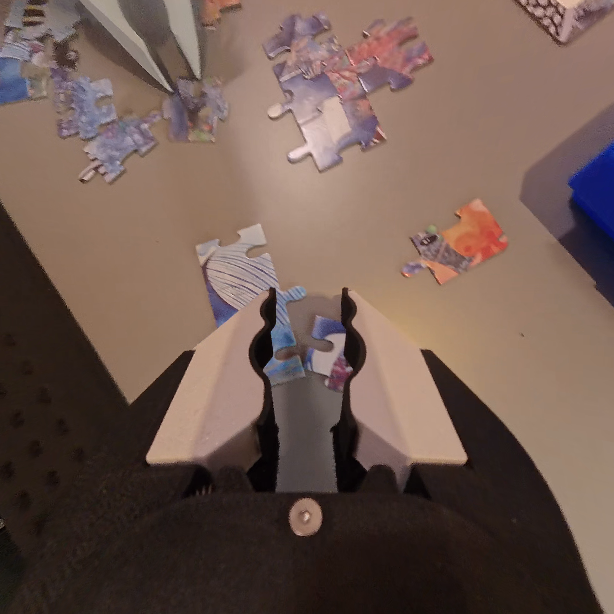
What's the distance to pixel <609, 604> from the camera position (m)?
0.141 m

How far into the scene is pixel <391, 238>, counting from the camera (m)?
0.180 m

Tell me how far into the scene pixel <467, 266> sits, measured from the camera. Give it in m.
0.171 m

